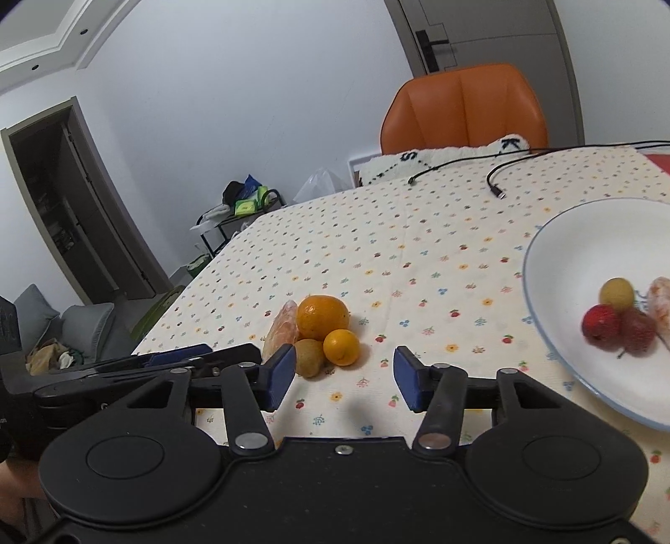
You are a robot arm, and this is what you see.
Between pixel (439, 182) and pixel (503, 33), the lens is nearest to pixel (439, 182).
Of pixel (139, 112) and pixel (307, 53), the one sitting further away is pixel (139, 112).
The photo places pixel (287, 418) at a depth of 0.186 metres.
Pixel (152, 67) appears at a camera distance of 1.509 metres.
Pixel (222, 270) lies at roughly 0.437 metres from the camera.
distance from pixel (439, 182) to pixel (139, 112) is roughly 2.412 metres
